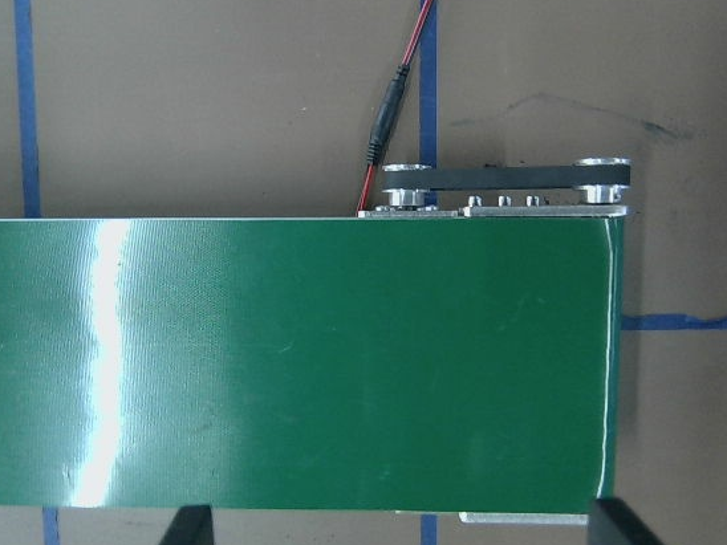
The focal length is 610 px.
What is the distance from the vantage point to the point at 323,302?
309 millimetres

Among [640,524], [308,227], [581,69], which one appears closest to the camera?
[640,524]

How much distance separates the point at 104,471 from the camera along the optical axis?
316 mm

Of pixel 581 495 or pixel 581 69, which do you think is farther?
pixel 581 69

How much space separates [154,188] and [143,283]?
8.5cm

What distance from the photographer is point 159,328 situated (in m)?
0.311

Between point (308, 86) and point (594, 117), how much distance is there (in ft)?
0.556

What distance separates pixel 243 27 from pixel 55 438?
0.828ft

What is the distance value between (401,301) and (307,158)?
11.6 centimetres

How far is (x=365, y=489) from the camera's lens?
1.026ft

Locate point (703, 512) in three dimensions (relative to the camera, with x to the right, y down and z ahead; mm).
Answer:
(214, 151, 385)

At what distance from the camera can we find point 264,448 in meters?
0.313

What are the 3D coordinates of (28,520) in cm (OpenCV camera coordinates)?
(-21.9, 16.2, 39.3)

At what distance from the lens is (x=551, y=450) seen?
0.311m

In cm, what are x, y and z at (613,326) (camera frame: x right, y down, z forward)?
(12.4, 2.7, 30.7)

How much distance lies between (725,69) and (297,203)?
0.261 m

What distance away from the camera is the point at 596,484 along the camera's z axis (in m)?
0.311

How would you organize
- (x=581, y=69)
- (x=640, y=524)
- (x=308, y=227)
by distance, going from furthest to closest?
(x=581, y=69)
(x=308, y=227)
(x=640, y=524)

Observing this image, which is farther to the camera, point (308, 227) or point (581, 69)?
point (581, 69)

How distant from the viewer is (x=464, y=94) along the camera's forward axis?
36.5 cm

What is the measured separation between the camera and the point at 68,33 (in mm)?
365

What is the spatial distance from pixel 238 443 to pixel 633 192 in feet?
0.880

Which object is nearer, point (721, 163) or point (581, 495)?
point (581, 495)
